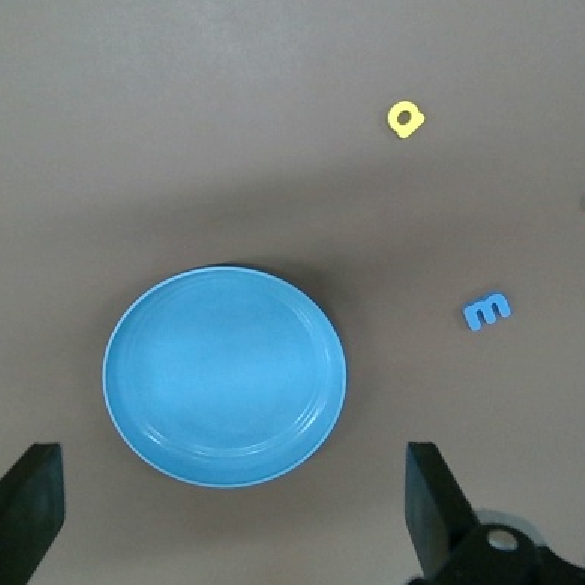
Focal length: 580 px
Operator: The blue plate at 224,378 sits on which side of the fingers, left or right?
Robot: left
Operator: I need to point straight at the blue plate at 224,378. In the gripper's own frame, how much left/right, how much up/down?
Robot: left 32 millimetres, down 87 millimetres
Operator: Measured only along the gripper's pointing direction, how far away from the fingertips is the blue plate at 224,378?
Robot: about 321 millimetres
